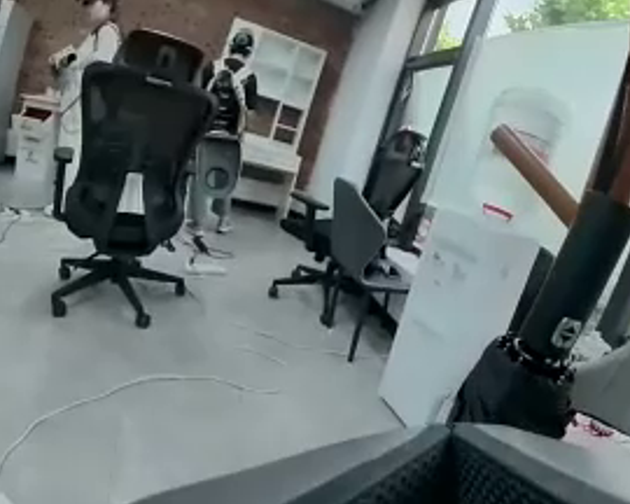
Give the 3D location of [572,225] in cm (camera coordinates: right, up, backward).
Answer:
(13.3, 1.5, -15.1)

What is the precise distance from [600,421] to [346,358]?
1.212 metres

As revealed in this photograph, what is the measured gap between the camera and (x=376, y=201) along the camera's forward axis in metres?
1.889

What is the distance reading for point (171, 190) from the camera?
1556mm

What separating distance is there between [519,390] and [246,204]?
4.001 meters

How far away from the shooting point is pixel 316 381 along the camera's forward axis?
1.472m

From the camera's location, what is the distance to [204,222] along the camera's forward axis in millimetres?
2983

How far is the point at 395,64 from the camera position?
9.871 feet

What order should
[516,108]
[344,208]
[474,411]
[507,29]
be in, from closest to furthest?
[474,411], [516,108], [344,208], [507,29]

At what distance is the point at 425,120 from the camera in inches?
105.64

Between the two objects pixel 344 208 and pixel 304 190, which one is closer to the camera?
pixel 344 208

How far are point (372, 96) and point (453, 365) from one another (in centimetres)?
268.1

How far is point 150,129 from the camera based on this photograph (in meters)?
1.356

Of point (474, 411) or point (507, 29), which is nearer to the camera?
point (474, 411)

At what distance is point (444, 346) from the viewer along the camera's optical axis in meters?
1.093

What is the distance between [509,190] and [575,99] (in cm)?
91.1

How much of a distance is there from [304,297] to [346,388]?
86.6cm

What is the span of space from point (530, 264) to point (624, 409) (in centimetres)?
62.8

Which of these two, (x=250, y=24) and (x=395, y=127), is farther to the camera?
(x=250, y=24)

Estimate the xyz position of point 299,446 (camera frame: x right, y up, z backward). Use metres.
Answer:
(-0.080, -0.638, -1.122)

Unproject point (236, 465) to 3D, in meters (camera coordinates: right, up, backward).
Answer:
(-0.266, -0.626, -1.013)

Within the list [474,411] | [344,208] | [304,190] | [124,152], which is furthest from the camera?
[304,190]

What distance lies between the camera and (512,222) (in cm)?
103.3
